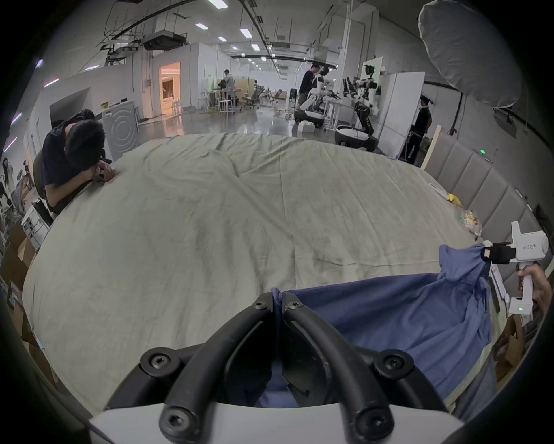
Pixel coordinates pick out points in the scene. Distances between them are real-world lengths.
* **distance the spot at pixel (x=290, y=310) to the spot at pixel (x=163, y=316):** 20.9 cm
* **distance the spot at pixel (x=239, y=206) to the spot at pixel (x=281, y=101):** 674.8 cm
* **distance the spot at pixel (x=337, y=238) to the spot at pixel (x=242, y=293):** 20.7 cm
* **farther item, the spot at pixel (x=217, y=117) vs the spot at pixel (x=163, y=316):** the spot at pixel (x=217, y=117)
